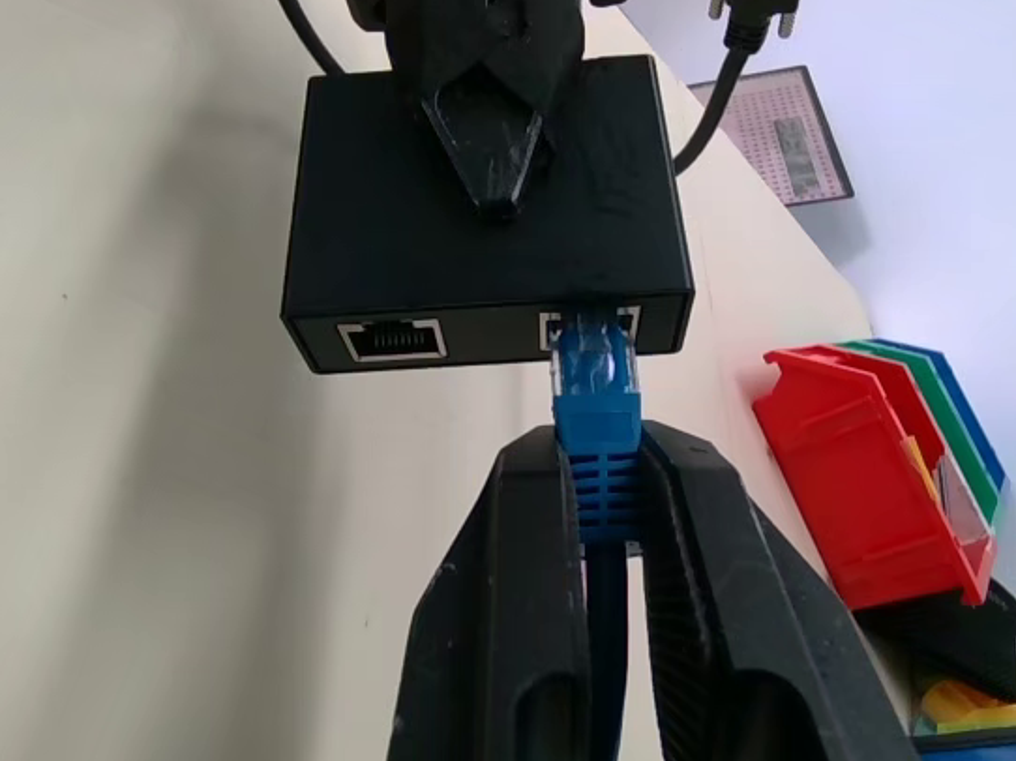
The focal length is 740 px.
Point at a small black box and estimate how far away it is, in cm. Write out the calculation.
Pixel: (402, 278)
Endpoints: (293, 226), (676, 203)
Size in pixels = √((676 − 293)² + (226 − 203)²) = 384 px
Actual size ≈ 5.7 cm
Distance = focal length × actual size / size in pixels = 740 × 5.7 / 384 = 11.0 cm
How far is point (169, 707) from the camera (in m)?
0.15
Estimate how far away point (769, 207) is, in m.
0.73
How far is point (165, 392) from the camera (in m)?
0.17
